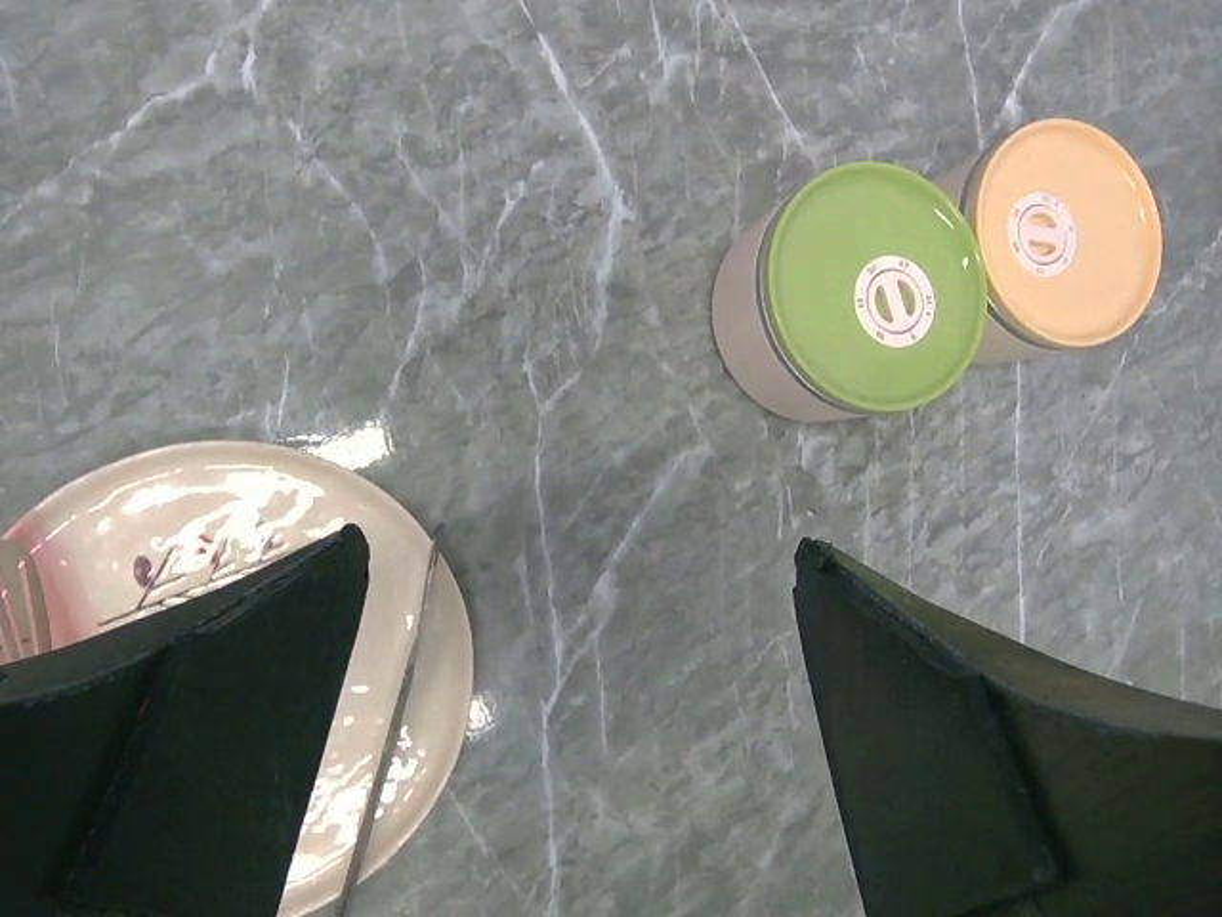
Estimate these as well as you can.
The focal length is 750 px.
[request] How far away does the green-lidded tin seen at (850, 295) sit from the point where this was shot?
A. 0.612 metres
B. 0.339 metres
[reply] B
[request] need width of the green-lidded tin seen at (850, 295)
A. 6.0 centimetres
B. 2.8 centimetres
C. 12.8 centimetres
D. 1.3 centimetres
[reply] C
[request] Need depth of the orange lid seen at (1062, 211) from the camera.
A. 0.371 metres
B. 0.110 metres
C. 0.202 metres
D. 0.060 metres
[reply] A
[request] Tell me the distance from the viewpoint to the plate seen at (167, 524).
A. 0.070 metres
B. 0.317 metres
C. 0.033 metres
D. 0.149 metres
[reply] B
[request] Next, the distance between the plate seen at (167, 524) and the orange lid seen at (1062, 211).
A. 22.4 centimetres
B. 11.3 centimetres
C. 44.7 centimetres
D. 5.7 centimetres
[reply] C
